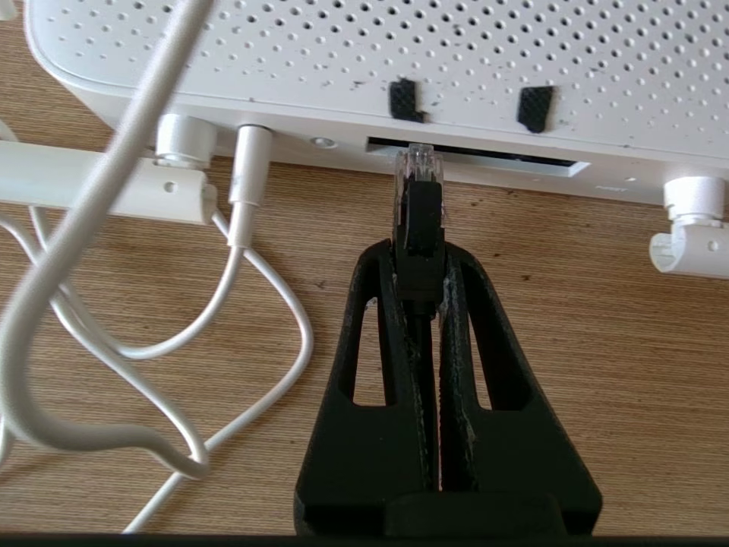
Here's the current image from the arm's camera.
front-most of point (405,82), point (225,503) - Point (405,82).
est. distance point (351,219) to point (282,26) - 2.5 in.
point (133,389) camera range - 6.3 in.
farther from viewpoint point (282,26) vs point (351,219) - Point (351,219).
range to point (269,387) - 6.4 in.
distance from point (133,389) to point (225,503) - 1.9 in.
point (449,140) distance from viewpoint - 5.2 in.
